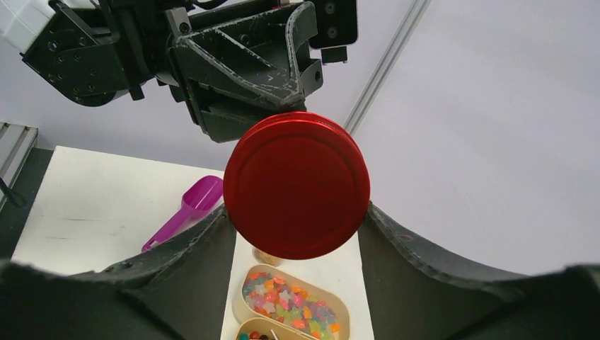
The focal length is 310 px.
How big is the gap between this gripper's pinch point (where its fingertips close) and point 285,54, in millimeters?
87

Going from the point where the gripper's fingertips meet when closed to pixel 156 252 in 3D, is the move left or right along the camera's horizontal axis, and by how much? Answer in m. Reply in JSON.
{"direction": "left", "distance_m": 0.040}

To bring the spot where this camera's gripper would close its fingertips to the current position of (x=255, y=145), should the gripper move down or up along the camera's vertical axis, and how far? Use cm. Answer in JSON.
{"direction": "up", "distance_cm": 2.8}

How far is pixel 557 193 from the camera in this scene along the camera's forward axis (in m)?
0.50

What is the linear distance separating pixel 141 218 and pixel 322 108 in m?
0.54

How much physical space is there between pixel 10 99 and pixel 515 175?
3.136ft

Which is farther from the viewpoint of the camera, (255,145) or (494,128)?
(494,128)

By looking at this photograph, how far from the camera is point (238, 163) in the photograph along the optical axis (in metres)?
0.12

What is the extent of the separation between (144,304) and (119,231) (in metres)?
0.52

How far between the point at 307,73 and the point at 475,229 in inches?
21.20

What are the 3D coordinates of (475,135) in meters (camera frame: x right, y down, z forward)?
(0.358, -0.076, 0.622)

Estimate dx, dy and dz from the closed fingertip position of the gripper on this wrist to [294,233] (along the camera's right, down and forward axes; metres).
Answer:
(-0.001, 0.007, -0.022)

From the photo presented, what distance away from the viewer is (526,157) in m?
0.54

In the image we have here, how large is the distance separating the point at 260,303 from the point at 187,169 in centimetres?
38.9

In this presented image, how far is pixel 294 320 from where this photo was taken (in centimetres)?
47.1

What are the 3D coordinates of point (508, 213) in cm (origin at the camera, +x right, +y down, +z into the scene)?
(37.9, 7.4, 55.2)

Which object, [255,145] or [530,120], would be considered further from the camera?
[530,120]

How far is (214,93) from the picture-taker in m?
0.18

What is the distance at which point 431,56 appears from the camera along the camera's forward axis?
2.410 ft

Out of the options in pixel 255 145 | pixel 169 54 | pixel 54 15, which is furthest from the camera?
pixel 54 15

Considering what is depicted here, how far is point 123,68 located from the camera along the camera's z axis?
0.24 m

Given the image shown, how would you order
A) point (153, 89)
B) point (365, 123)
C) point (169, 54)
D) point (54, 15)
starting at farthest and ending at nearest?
point (365, 123)
point (153, 89)
point (54, 15)
point (169, 54)

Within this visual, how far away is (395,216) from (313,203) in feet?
2.23

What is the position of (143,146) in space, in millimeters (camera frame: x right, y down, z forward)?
(-374, -61, 726)

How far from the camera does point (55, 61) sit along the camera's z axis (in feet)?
0.76

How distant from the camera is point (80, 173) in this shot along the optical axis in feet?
1.86
